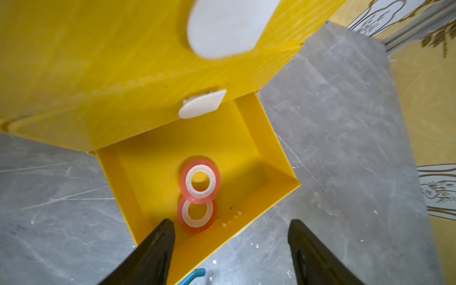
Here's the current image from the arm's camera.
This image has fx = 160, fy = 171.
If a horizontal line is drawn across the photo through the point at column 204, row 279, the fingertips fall above it.
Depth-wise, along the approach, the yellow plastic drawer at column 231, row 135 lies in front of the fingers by 17 centimetres.
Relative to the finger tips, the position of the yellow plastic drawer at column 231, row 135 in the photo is higher.
